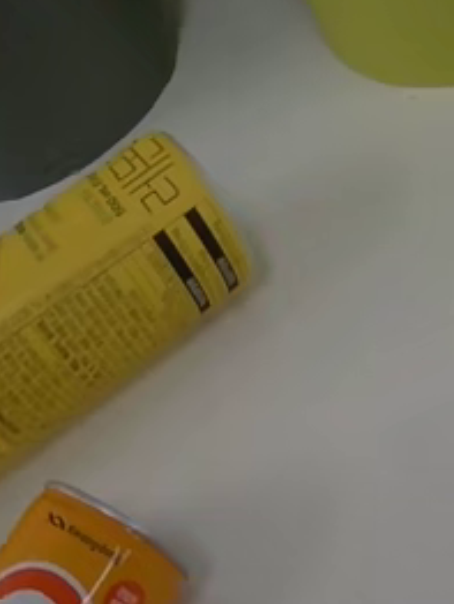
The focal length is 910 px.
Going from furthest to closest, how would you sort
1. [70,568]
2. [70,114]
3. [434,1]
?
[70,114] > [434,1] > [70,568]

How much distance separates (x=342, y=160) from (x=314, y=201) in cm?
2.4

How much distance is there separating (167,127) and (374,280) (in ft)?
0.52

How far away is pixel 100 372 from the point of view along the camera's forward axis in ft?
1.08

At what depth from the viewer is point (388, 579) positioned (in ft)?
0.85

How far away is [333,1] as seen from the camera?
1.301ft

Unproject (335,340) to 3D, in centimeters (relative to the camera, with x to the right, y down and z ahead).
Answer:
(3.9, 1.4, 32.8)

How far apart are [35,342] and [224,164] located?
14.2 cm

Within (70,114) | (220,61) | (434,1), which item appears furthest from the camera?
(220,61)

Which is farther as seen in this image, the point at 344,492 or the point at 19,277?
the point at 19,277

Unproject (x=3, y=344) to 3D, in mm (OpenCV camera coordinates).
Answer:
(-74, 15, 313)

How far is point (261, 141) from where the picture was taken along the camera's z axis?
0.42m

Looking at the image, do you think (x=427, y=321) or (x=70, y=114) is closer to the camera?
(x=427, y=321)

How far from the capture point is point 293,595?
0.27 meters

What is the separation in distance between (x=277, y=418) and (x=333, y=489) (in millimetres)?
38

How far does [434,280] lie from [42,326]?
5.43 inches

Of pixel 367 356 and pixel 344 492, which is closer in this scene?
pixel 344 492

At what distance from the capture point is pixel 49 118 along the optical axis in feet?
1.44

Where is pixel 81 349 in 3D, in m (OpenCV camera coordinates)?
(-0.049, 0.017, 0.320)

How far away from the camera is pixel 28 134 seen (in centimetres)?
44.1

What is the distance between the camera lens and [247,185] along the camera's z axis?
1.324ft

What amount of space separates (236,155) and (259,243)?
0.197 ft

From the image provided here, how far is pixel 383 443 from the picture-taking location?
0.956 feet
